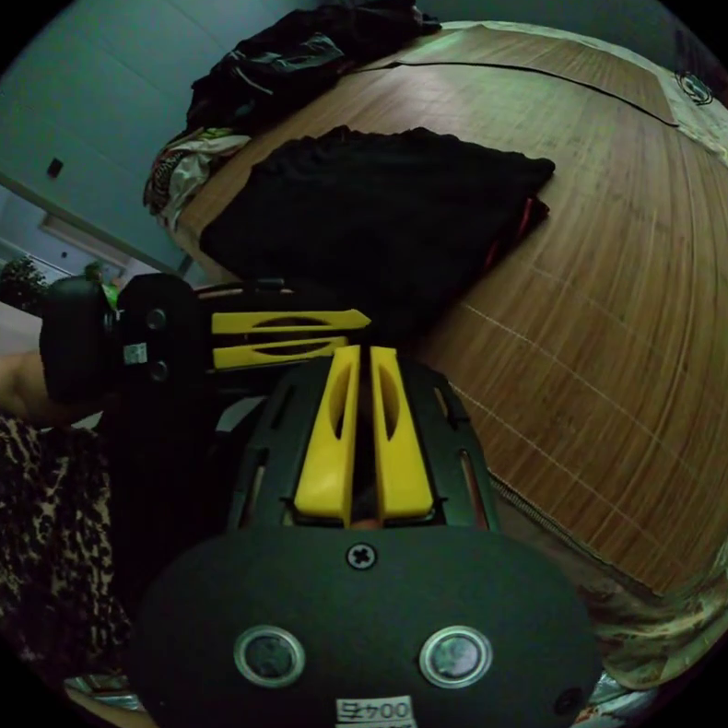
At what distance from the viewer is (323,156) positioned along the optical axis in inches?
12.23

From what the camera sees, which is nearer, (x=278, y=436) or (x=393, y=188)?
(x=278, y=436)

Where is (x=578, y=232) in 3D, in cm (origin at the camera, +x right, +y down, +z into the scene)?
(19.5, -12.0, 16.6)

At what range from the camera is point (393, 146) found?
0.260 m

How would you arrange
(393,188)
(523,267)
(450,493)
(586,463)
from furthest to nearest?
(393,188) > (523,267) > (586,463) > (450,493)

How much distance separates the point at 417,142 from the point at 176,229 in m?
0.795

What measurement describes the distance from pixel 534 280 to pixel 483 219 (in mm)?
73

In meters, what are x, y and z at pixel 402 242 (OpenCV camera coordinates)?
(0.035, -0.110, 0.217)

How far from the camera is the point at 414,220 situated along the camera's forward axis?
21.9 centimetres

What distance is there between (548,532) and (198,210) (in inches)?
34.47

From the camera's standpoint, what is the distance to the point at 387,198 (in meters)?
0.235

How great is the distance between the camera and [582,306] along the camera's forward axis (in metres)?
0.156

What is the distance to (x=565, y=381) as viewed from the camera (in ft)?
0.498

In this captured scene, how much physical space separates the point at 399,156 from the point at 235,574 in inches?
14.52

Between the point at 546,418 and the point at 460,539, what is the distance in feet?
0.495

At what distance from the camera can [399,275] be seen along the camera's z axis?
0.694 ft

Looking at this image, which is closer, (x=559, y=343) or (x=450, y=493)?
(x=450, y=493)

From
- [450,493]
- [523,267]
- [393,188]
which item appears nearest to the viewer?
[450,493]

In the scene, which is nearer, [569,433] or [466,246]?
[569,433]

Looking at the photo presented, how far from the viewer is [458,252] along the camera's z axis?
19.9 cm

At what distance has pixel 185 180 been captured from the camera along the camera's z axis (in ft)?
1.848

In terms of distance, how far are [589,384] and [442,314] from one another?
0.421 ft

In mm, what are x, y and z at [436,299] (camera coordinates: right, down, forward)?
(58, -52, 198)
